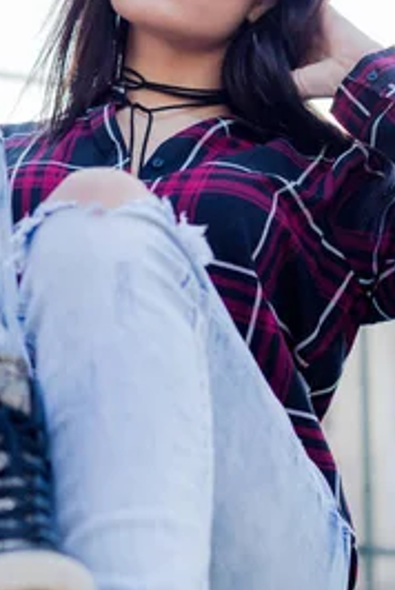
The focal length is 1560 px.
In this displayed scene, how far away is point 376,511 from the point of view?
5130 millimetres

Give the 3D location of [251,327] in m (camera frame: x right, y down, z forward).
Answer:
(0.05, 0.03, 1.49)

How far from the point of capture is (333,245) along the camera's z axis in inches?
64.0

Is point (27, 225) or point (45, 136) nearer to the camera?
point (27, 225)

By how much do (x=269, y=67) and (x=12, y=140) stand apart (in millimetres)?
305

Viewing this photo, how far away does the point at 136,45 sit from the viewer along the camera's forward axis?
1836 mm

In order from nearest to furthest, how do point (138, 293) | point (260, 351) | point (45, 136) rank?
point (138, 293)
point (260, 351)
point (45, 136)

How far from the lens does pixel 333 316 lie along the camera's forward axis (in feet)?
5.29

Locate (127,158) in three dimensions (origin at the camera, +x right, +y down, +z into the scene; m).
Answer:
(-0.08, -0.15, 1.68)

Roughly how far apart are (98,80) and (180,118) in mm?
147

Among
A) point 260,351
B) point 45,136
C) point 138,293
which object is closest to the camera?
point 138,293

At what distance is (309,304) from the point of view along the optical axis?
5.22ft

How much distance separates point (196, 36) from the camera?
1.79m

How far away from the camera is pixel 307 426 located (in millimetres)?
1481

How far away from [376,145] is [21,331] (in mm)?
557

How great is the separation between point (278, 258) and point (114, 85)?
378 millimetres

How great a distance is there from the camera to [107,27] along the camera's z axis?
1.90 m

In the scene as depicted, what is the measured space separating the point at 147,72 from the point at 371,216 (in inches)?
14.3

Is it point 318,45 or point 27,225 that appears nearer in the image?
point 27,225

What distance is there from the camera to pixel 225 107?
1.78 meters

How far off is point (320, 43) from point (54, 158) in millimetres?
330

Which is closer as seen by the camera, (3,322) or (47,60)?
(3,322)

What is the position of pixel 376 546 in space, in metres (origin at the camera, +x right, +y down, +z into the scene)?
(0.58, 0.81, 5.05)
